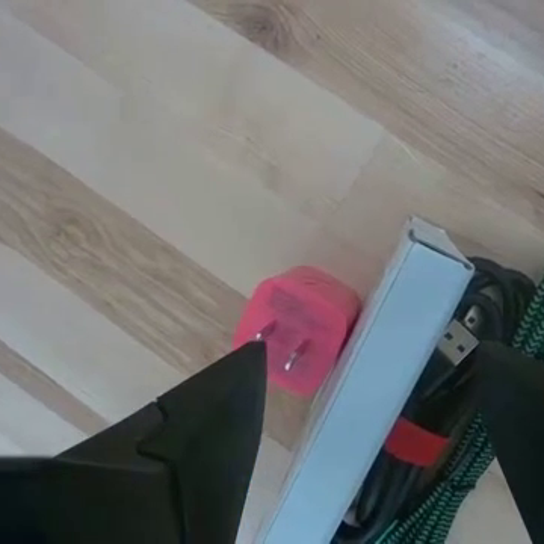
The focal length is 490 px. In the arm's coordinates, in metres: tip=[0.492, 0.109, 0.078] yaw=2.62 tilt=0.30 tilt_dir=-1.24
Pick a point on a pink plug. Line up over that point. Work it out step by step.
Pink plug: pixel (295, 327)
Going straight down, the gripper lands at: (374, 358)
Error right in the image ≈ -0.032 m
Error up in the image ≈ -0.006 m, ignoring height (the point only appears above the landing spot because of the viewpoint)
Image right, in the arm's axes = (cos(yaw), sin(yaw)) = (cos(2.62), sin(2.62)) = (-0.867, 0.498)
Image up, in the arm's axes = (-sin(yaw), cos(yaw)) = (-0.498, -0.867)
Move = error right × image right + error up × image up = -0.032 × (-0.867, 0.498) + (-0.006) × (-0.498, -0.867) = (0.031, -0.011) m
New position = tip + move = (0.492, 0.109) + (0.031, -0.011) = (0.523, 0.098) m
Distance to move = √(0.031² + (-0.011)²) = 0.033 m
Lined up before the move (within 0.02 m)? 0.033 ≥ 0.02, so no
